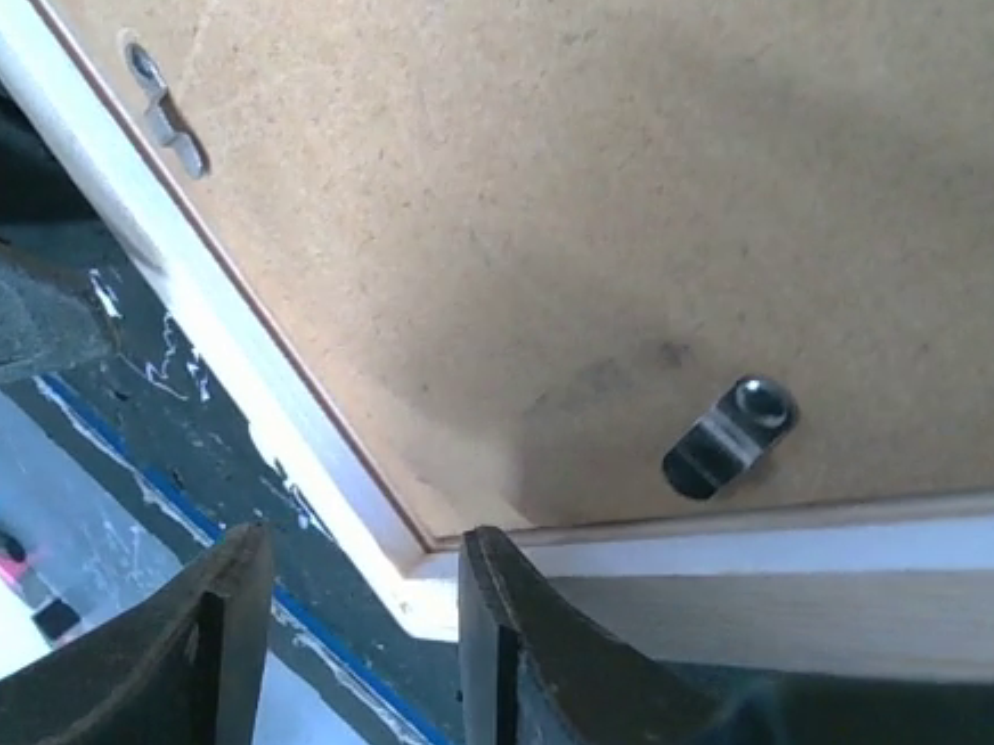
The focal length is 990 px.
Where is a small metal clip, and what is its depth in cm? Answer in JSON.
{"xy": [163, 121], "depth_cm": 15.7}
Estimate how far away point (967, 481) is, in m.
0.092
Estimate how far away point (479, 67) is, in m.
0.105
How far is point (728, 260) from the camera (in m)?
0.098
